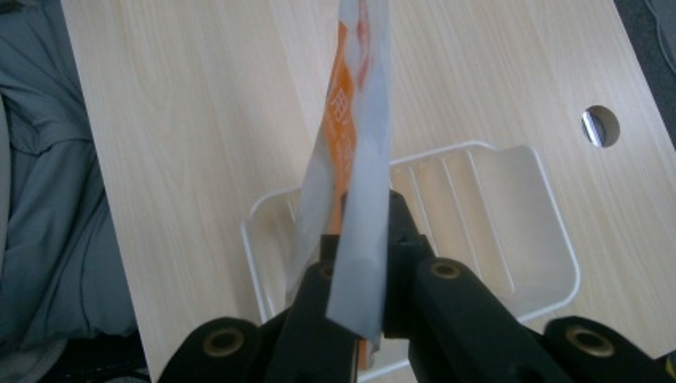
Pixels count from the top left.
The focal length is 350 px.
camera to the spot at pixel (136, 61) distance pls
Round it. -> about 13 in
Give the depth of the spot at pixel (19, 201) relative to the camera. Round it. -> about 13 in
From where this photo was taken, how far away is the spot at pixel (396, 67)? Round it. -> about 14 in
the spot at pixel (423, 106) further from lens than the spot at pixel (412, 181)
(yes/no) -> yes
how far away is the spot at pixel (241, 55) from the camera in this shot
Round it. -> about 14 in
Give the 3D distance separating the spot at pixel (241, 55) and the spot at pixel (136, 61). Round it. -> about 4 in
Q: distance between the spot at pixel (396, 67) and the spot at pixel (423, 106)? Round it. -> about 2 in
